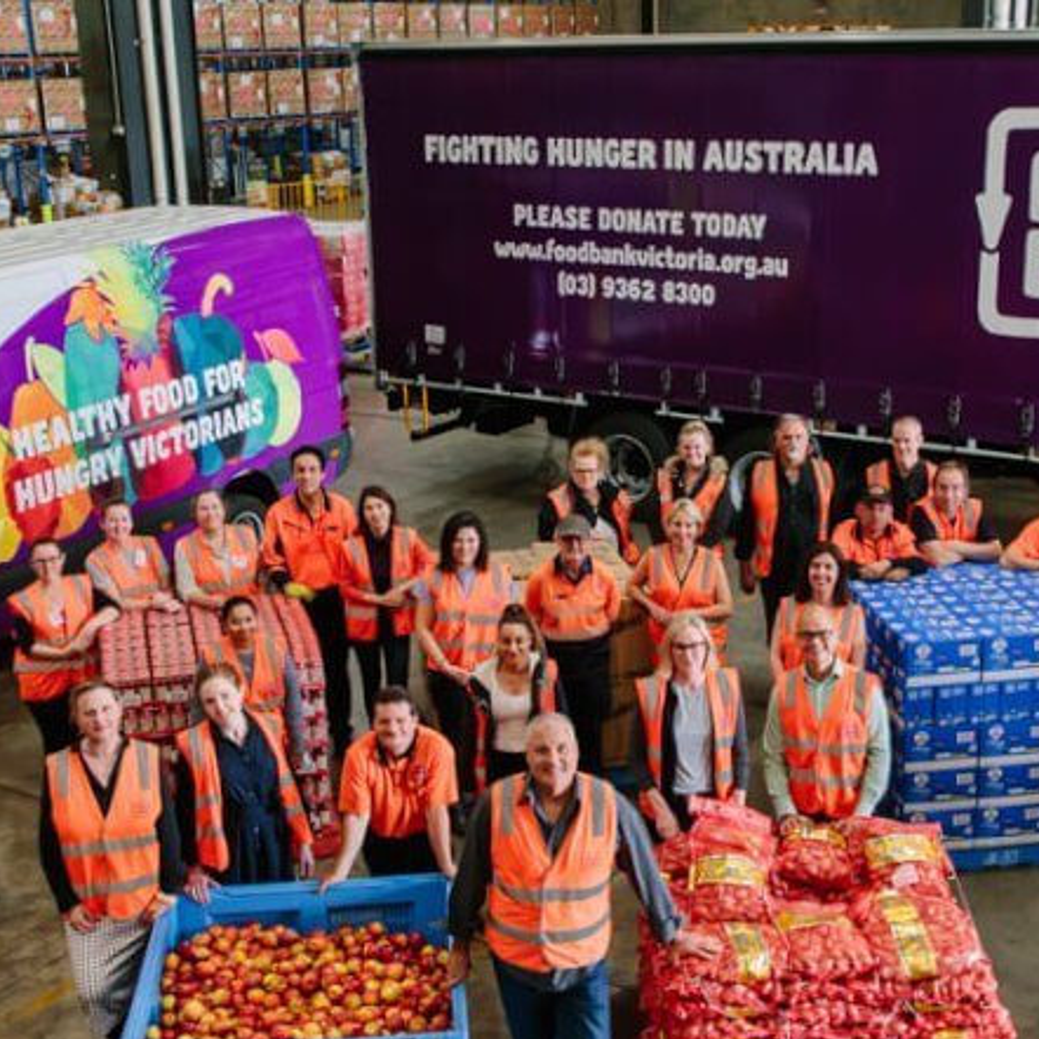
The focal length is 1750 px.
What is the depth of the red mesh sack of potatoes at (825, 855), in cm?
654.7
